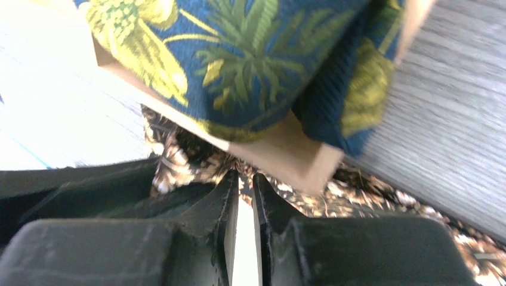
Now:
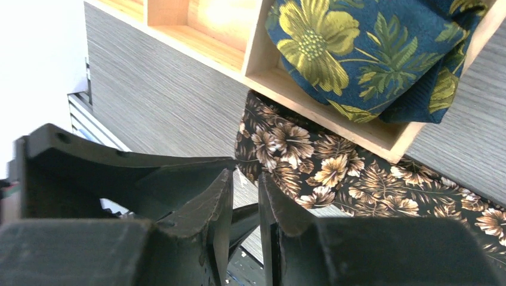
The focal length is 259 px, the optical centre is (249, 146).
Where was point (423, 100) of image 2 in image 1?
[333, 107]
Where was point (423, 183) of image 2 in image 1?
[372, 203]
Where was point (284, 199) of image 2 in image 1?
on the gripper
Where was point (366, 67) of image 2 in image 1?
[205, 52]
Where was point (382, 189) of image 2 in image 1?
[323, 206]
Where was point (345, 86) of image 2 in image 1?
[185, 89]
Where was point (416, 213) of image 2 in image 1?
hidden
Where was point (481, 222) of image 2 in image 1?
hidden
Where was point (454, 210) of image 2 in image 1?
hidden
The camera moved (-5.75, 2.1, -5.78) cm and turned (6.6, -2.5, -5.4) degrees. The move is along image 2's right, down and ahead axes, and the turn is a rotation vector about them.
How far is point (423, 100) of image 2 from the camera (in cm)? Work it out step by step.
Match in image 1: (333, 107)
Lens distortion: small
Corrected for the turn = (333, 107) rotated by (-6.6, 2.5, 5.4) degrees = (347, 145)
Shift in x = 347 - 423 = -76 px
Pixels from centre = 347 - 249 = 98 px
Depth = (focal length * move right - pixels from centre * move ahead) / shift = (259 * (-5.75) - 98 * (-5.78)) / (-76) = (-1489.25 - (-566.44)) / (-76) = -922.81 / (-76) = 12.1 cm
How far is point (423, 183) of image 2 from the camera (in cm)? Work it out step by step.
Match in image 1: (372, 203)
Lens distortion: small
Corrected for the turn = (372, 203) rotated by (-6.6, 2.5, 5.4) degrees = (383, 250)
Shift in y = 250 - 183 = 67 px
Pixels from centre = 250 - 146 = 104 px
Depth = (focal length * move down - pixels from centre * move ahead) / shift = (259 * 2.1 - 104 * (-5.78)) / 67 = (543.9 - (-601.12)) / 67 = 1145.02 / 67 = 17.1 cm
